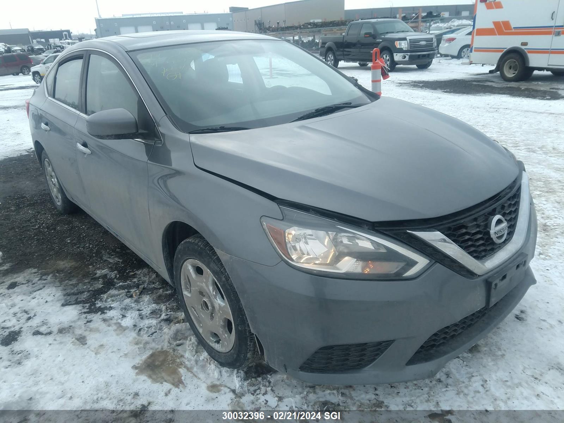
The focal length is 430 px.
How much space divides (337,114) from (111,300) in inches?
76.0

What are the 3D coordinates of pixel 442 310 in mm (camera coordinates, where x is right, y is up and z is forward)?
(622, -386, 1664)

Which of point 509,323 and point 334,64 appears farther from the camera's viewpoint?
point 334,64

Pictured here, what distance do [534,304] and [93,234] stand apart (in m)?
3.57

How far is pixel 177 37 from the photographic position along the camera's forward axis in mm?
3008

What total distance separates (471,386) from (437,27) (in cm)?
2670

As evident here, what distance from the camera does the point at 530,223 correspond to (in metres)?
2.12

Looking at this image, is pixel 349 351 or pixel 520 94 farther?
pixel 520 94

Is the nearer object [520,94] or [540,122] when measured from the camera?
[540,122]

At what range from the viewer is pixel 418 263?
1.63m

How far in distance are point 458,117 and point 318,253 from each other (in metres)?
6.47

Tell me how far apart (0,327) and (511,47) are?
1258 centimetres

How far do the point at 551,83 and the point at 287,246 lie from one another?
38.9 ft

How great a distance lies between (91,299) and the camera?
2.93 m

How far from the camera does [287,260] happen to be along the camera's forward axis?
5.44ft

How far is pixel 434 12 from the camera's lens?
145 ft

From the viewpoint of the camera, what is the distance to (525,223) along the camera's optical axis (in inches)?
80.7

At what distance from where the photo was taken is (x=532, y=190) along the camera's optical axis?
4.06 metres

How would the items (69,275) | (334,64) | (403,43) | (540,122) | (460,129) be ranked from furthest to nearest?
(334,64) > (403,43) > (540,122) > (69,275) > (460,129)

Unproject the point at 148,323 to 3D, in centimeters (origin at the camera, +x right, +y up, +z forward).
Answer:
(-82, -69, 262)

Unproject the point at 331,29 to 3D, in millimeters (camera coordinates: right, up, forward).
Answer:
(3373, 12390, 29250)

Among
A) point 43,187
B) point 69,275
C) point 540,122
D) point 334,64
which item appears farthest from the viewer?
point 334,64

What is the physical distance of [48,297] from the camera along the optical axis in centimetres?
299
